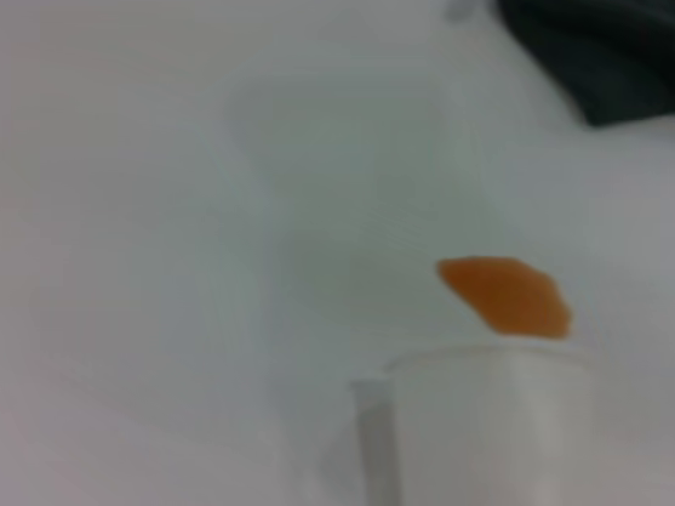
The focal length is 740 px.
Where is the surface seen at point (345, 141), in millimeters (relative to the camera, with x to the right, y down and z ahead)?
(4, -55, 364)

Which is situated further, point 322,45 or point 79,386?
point 322,45

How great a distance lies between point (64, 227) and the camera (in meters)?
0.330

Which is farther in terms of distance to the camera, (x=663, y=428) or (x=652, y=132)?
(x=652, y=132)

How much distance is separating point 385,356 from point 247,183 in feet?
0.347

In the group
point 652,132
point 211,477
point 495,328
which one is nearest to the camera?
point 211,477

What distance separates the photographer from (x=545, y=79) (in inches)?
15.42

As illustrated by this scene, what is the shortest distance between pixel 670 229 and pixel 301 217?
173 millimetres

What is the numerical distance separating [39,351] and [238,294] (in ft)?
0.270

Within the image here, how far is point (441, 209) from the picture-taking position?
1.138 ft

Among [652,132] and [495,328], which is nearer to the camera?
[495,328]

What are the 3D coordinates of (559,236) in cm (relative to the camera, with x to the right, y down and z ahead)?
(10.3, -0.8, 34.3)

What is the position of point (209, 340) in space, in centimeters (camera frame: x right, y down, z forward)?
(-5.3, 3.6, 30.6)

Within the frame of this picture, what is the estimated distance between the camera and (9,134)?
35.3 centimetres

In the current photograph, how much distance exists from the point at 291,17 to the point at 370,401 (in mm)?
219

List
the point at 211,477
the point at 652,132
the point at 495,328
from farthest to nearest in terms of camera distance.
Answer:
the point at 652,132, the point at 495,328, the point at 211,477

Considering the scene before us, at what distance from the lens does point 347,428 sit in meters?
0.290

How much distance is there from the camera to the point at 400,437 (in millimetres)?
289

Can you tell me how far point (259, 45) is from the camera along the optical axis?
0.392 metres

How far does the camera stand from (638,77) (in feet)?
1.241

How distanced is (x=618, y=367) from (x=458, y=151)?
0.126 metres

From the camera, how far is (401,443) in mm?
288

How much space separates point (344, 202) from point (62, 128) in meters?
0.140
